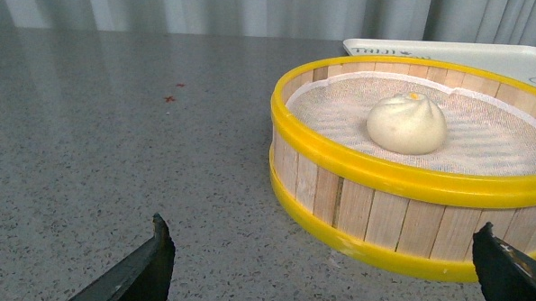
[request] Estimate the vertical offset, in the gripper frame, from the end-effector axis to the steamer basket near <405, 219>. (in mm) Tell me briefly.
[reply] The gripper should go 46 mm down.
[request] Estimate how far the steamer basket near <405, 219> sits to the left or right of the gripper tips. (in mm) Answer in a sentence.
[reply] The side-to-side move that centers the gripper on the steamer basket near <405, 219> is 52 mm right.
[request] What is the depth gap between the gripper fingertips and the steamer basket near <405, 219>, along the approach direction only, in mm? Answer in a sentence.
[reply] The approach-axis offset between the TCP and the steamer basket near <405, 219> is 69 mm.
